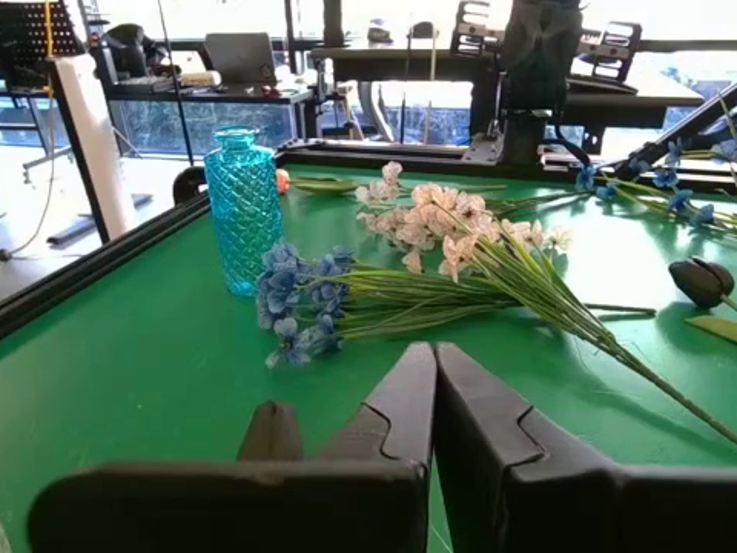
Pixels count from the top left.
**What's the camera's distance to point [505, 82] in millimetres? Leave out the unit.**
649

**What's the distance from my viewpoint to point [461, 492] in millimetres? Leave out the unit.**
81

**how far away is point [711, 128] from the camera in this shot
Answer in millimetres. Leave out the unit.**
644

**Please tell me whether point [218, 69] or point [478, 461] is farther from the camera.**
point [218, 69]

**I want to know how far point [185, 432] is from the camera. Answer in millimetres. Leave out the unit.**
294

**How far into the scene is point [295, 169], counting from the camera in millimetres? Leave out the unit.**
770

